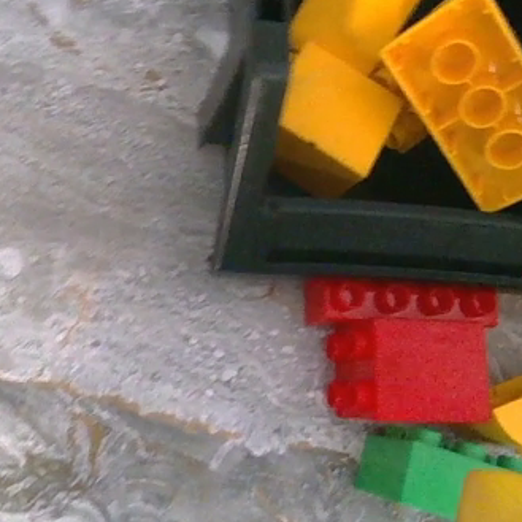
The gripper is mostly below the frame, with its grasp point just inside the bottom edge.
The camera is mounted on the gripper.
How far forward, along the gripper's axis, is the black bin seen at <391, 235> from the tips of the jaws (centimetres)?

approximately 10.6 cm

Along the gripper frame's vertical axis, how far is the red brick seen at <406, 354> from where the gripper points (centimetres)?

down: 3.3 cm

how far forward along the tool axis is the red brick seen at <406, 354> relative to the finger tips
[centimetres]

approximately 9.5 cm

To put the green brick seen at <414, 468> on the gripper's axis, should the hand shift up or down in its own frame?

down

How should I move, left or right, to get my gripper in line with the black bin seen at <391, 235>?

right

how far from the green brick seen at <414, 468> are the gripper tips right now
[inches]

approximately 4.5 in

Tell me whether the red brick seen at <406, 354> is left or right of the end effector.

right

